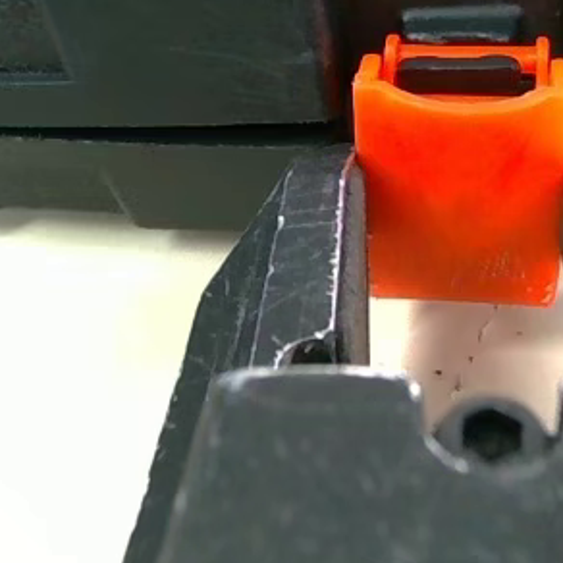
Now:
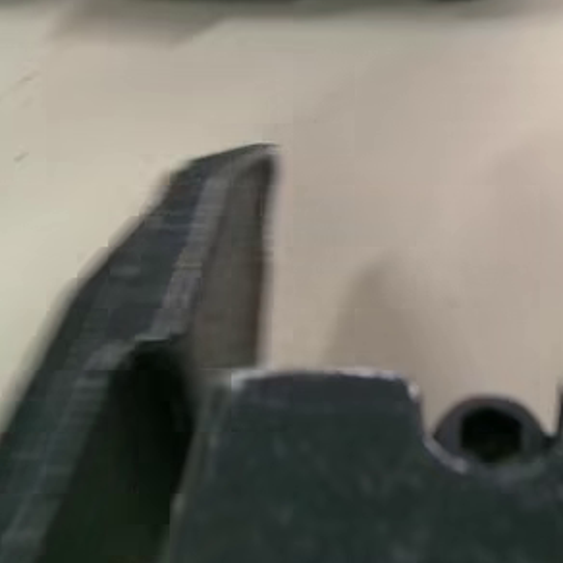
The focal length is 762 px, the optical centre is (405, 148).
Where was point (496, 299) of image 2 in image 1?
out of view
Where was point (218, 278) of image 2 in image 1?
on the gripper
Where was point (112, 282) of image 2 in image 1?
on the gripper
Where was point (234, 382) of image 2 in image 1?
on the gripper
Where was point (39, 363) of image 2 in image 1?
on the gripper
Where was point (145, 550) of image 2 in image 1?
on the gripper
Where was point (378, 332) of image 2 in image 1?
out of view
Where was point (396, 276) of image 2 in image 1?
out of view
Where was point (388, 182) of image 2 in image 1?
out of view
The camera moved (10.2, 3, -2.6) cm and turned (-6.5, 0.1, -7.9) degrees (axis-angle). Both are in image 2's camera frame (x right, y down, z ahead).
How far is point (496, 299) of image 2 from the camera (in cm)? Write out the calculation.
Match in image 1: out of view, so can't triangulate
Depth: about 12.1 cm
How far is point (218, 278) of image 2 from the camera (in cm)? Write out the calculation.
Match in image 1: it moves with the camera, so can't triangulate
Depth: about 7.2 cm
